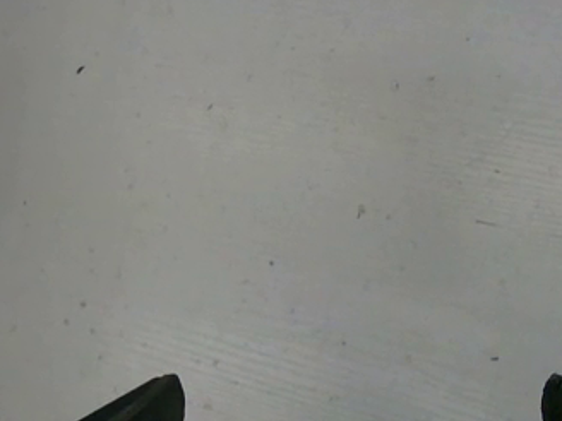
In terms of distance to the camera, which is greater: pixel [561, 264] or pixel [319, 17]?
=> Pixel [319, 17].
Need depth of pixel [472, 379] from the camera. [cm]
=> About 31.7 centimetres.
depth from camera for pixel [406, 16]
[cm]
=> About 34.2 centimetres.
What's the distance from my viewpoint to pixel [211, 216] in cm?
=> About 37.2 centimetres.
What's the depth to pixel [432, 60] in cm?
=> About 33.6 centimetres.
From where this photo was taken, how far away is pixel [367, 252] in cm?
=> About 34.0 centimetres.
